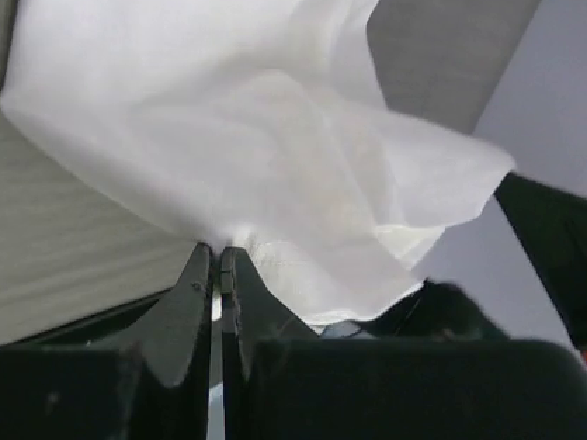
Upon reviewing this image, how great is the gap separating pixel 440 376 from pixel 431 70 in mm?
478

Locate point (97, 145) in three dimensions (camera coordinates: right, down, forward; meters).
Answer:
(-0.071, -0.027, 0.192)

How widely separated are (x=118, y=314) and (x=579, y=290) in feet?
0.766

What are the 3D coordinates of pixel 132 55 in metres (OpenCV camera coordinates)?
(-0.060, -0.062, 0.198)

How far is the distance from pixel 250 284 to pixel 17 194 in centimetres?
12.9

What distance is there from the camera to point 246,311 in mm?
95

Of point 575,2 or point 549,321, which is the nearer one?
point 575,2

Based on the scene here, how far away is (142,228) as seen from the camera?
10.60 inches

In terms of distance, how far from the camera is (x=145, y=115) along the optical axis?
21.2 centimetres

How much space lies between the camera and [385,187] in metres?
0.236

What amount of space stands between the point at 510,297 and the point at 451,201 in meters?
0.583

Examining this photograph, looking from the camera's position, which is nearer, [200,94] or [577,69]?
[200,94]

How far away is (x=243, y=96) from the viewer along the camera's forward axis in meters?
0.242

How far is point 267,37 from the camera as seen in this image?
254mm

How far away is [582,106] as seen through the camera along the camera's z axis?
2.282 feet

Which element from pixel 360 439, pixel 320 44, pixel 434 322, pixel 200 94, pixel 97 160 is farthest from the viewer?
pixel 434 322

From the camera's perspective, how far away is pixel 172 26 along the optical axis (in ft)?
0.677

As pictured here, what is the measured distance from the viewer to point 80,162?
19.3cm

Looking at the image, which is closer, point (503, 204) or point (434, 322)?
point (503, 204)

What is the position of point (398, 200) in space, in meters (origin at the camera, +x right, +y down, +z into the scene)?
(0.044, -0.009, 0.242)

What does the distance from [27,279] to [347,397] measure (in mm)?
221

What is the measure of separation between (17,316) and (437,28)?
36.9 cm

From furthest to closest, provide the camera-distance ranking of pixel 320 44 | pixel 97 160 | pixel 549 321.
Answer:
pixel 549 321 → pixel 320 44 → pixel 97 160
